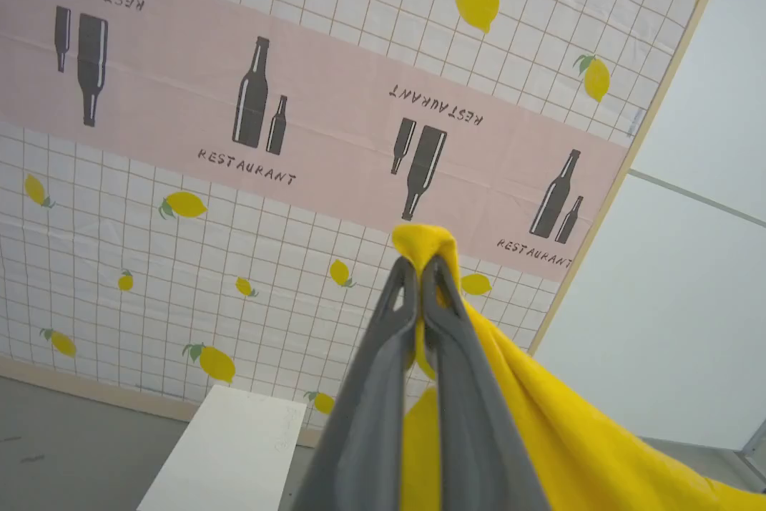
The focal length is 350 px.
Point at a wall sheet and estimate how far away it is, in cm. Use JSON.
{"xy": [164, 175], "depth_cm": 63.1}
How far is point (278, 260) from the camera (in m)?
0.706
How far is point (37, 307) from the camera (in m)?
0.713
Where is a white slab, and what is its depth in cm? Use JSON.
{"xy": [234, 446], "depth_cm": 69.0}
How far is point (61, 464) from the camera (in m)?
0.671
